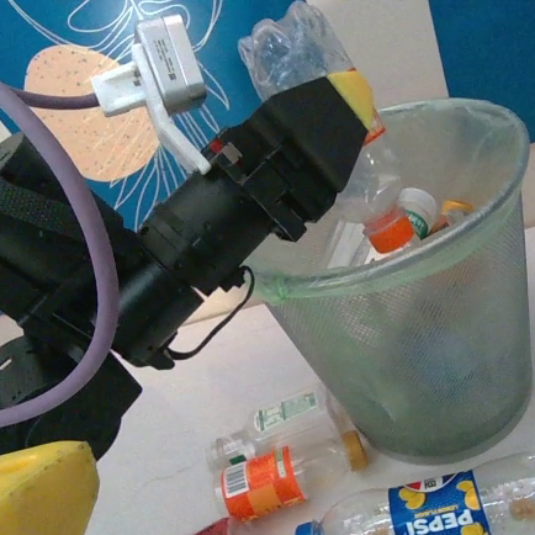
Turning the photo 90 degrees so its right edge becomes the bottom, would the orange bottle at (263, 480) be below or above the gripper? above
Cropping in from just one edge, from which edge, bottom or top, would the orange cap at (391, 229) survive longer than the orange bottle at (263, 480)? bottom
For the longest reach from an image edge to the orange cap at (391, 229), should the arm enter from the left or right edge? left
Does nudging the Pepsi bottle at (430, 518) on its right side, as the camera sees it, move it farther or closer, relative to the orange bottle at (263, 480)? closer
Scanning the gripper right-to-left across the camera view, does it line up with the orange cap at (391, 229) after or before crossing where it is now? before
